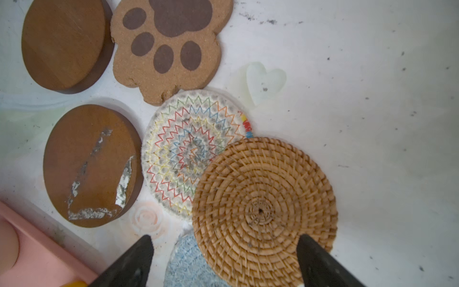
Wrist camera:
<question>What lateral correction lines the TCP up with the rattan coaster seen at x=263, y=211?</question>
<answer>Maybe 3.1 cm to the right.</answer>
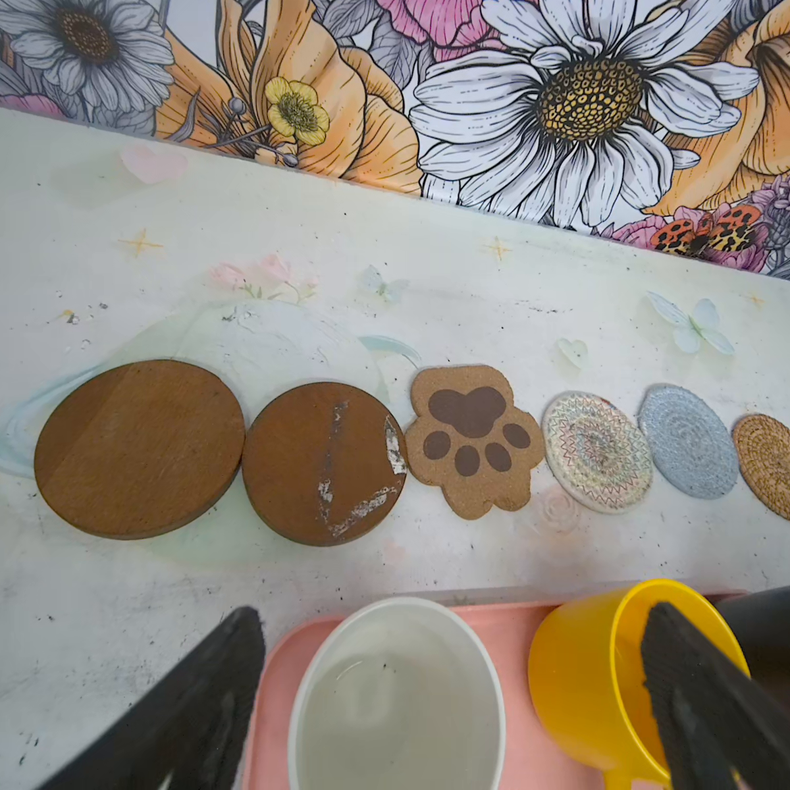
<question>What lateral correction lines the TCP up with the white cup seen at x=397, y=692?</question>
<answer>Maybe 3.1 cm to the left.</answer>
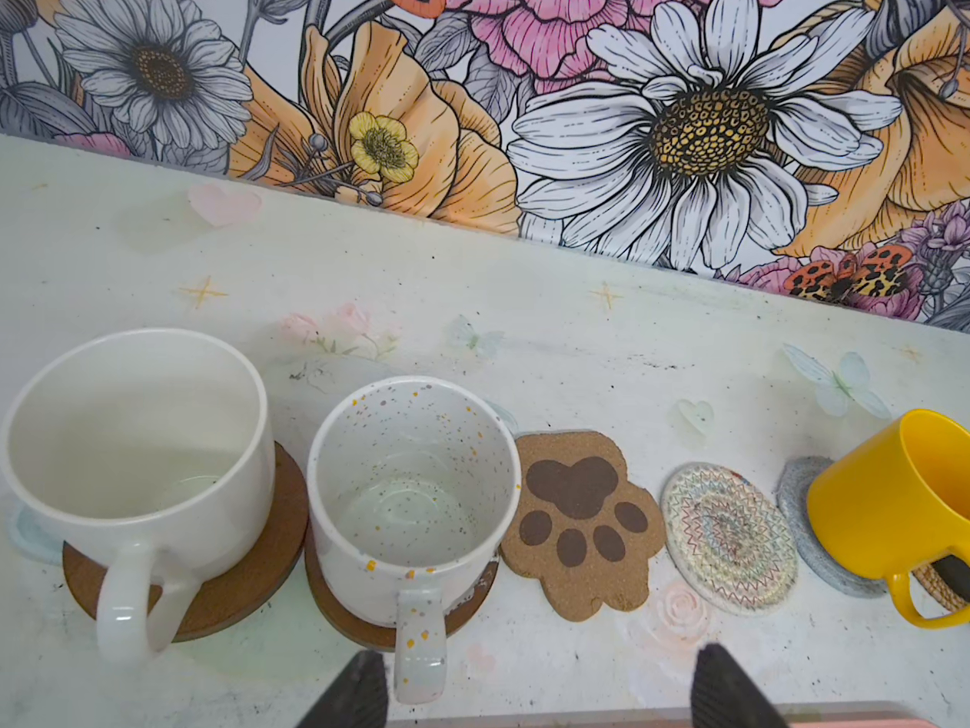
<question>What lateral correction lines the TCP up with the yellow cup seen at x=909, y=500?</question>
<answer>Maybe 23.0 cm to the right.</answer>
